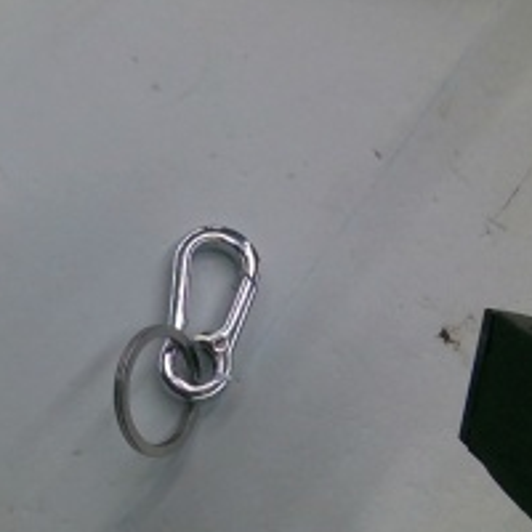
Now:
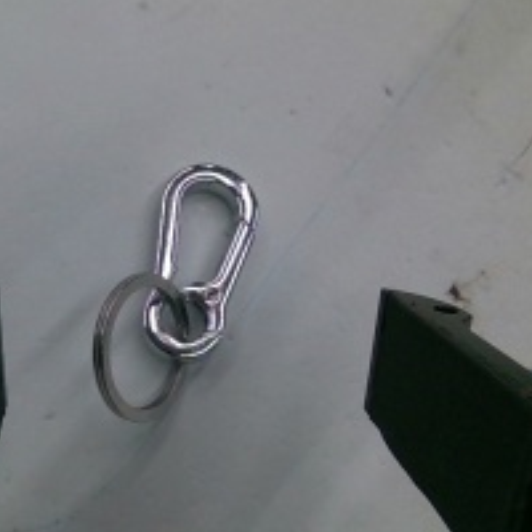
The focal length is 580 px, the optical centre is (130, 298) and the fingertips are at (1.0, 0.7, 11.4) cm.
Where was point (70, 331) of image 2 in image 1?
[94, 376]
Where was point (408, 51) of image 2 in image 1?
[395, 118]
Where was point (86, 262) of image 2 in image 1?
[107, 315]
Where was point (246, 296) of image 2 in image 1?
[251, 343]
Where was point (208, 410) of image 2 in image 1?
[219, 447]
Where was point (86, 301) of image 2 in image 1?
[108, 350]
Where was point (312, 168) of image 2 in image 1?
[309, 226]
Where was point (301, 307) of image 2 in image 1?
[302, 352]
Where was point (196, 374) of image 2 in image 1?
[207, 414]
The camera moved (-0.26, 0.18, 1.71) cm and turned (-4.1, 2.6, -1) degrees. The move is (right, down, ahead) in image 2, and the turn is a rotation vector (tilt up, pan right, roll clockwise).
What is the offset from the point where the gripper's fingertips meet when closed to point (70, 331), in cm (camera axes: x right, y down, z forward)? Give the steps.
Same point in image 1: (94, 376)
Lens distortion: small
With the camera's turn undone = (94, 376) rotated by (4.1, -2.6, 1) degrees = (67, 333)
Parallax in x = 67 - 70 = -3 px, too small to triangulate
Depth ≈ 13.0 cm
Right of the camera = (x - centre x) * depth / focal length = (70 - 130) * 13.0 / 580 = -1.3 cm
Down from the camera = (y - centre y) * depth / focal length = (331 - 298) * 13.0 / 580 = 0.7 cm
From the fingertips = (right, down, depth) - fingertips = (-1.3, 0.7, 13.0) - (1.0, 0.7, 11.4) = (-2.3, 0.0, 1.6) cm
Is that point where the fingertips would close? no
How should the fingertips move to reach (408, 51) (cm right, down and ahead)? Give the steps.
Same point in image 1: (395, 118)
Lens distortion: small
With the camera's turn undone = (395, 118) rotated by (4.1, -2.6, 1) degrees = (373, 80)
Parallax in x = 373 - 408 = -35 px
Pixels from centre = 373 - 130 = 243 px
Depth = (focal length * move right - pixels from centre * move ahead) / parallax = (580 * (-0.26) - 243 * 1.71) / (-35) = (-150.8 - 415.53) / (-35) = -566.33 / (-35) = 16.2 cm
Right of the camera = (x - centre x) * depth / focal length = (408 - 130) * 16.2 / 580 = 7.8 cm
Down from the camera = (y - centre y) * depth / focal length = (51 - 298) * 16.2 / 580 = -6.9 cm
From the fingertips = (right, down, depth) - fingertips = (7.8, -6.9, 16.2) - (1.0, 0.7, 11.4) = (6.8, -7.6, 4.8) cm
Is that point where the fingertips would close? no
